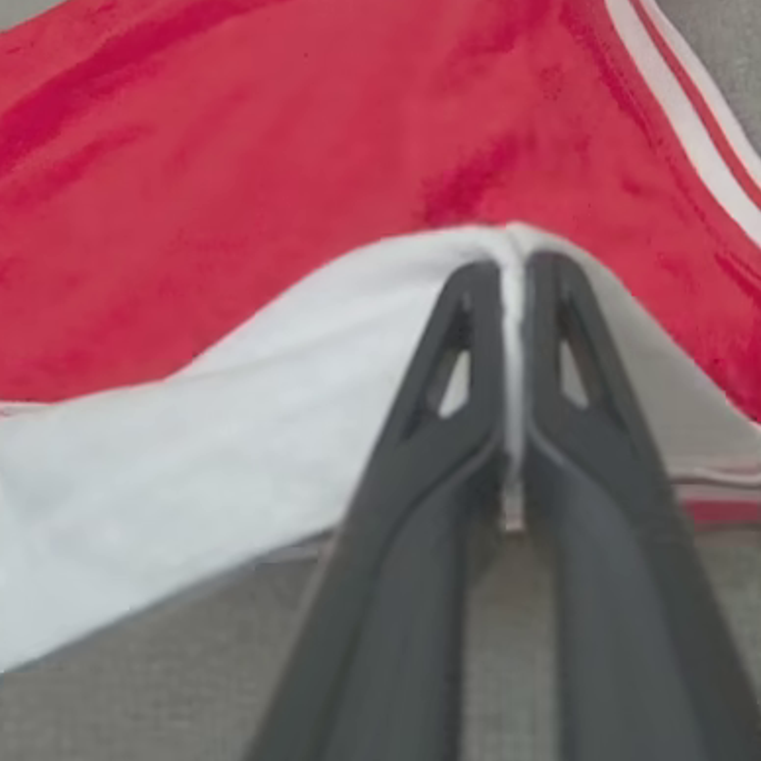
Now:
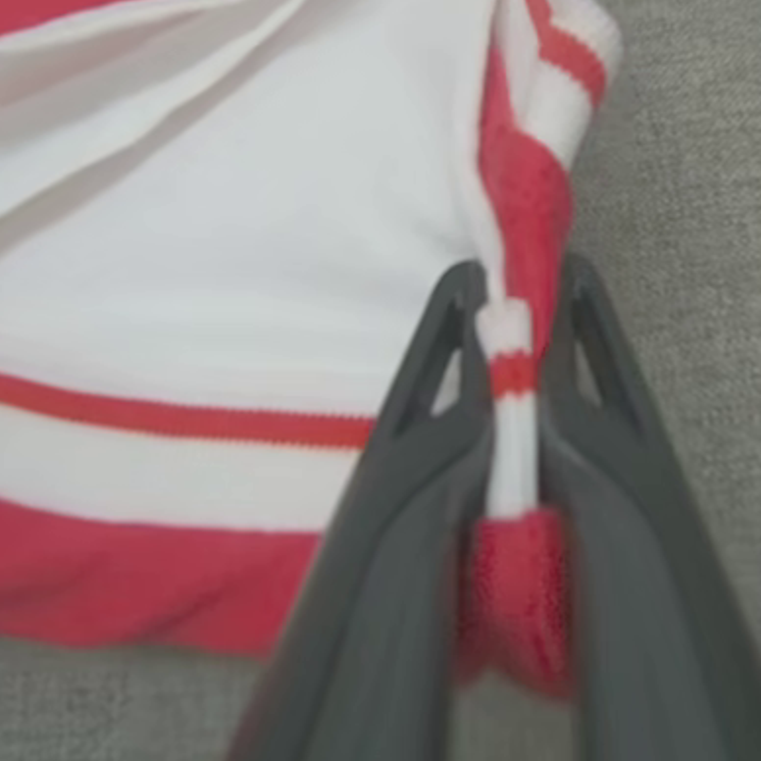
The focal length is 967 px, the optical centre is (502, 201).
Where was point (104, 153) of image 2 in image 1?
hidden
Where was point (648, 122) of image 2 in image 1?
out of view
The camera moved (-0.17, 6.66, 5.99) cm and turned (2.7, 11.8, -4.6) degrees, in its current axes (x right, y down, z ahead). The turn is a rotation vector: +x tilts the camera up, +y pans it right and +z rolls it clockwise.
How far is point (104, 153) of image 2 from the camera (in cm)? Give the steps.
Match in image 1: hidden, so can't triangulate
Estimated depth ≈ 14.6 cm
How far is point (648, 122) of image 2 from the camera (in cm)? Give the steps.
Match in image 1: out of view, so can't triangulate
Estimated depth ≈ 14.2 cm
